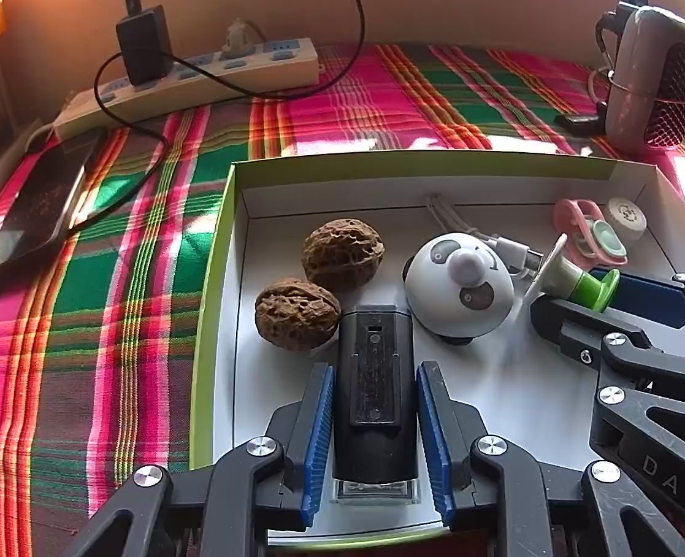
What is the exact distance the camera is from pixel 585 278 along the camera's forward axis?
12.6 cm

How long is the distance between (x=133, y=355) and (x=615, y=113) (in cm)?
35.3

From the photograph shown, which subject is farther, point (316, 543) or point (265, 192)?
point (265, 192)

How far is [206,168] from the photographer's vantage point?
0.219m

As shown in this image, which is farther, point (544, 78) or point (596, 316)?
point (544, 78)

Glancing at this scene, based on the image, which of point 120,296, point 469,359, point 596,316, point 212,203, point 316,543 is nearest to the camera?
point 316,543

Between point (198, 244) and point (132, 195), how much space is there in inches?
3.06

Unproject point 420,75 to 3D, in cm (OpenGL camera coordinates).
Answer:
(7.0, 19.2, -31.4)

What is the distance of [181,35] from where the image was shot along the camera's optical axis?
33.1 cm

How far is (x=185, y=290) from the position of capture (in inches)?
6.34

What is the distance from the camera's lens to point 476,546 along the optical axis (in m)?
0.095

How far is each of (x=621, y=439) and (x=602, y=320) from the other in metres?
0.050

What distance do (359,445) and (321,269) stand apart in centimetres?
6.7

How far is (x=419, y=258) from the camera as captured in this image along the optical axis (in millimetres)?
149

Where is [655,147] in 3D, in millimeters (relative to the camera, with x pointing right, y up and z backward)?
(259, 111, -220)

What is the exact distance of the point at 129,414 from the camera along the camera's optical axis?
126 millimetres

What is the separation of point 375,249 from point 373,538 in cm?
10.0

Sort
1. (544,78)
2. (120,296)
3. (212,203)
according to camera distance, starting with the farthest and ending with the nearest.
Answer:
1. (544,78)
2. (212,203)
3. (120,296)

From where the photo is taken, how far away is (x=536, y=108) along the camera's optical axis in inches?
11.03

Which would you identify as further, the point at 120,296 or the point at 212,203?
the point at 212,203

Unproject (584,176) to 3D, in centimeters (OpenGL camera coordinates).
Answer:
(13.2, 5.6, -17.2)

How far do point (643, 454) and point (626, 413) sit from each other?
0.012 metres

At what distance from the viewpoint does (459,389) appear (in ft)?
0.425
